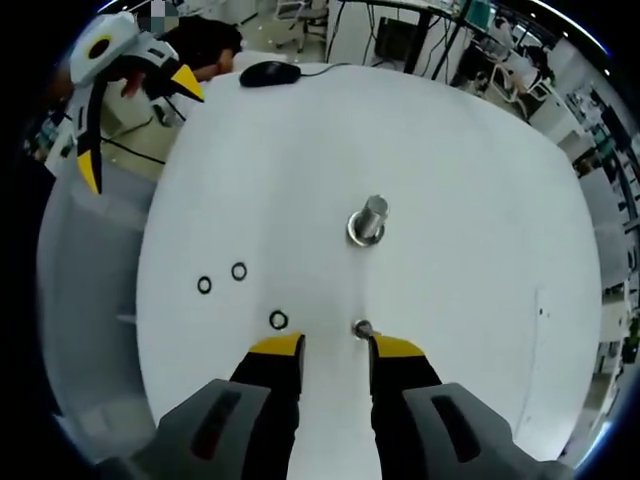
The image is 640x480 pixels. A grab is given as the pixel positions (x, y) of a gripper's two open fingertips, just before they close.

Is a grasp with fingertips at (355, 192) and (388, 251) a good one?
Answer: Yes

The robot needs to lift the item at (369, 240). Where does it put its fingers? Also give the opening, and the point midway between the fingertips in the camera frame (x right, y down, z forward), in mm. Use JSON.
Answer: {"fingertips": [[349, 209], [390, 234]], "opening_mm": 41, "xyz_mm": [36, -19, 176]}

